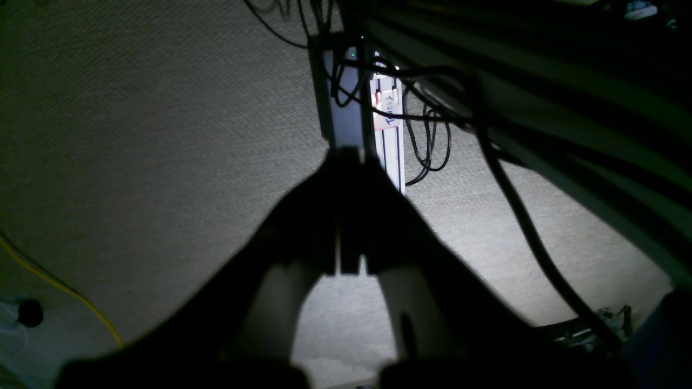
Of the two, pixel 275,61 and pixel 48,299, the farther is pixel 48,299.
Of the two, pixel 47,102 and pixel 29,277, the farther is pixel 29,277.
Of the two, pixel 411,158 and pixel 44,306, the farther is pixel 44,306.
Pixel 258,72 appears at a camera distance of 22 inches.
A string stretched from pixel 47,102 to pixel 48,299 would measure 25 inches.
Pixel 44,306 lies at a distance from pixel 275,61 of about 40 inches.
